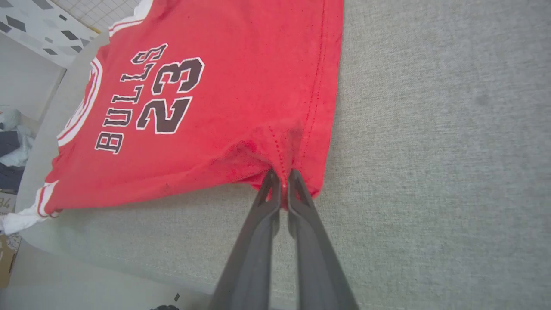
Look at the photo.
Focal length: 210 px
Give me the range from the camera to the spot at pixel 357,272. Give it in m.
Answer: It's roughly 0.133 m from the lens.
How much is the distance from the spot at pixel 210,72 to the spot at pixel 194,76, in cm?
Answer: That's roughly 2.2 cm.
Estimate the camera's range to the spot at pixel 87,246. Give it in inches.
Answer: The spot at pixel 87,246 sits about 10.6 in away.
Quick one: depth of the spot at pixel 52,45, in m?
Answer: It's about 1.193 m away.
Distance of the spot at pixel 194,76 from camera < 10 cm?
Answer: No
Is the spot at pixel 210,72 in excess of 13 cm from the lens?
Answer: Yes
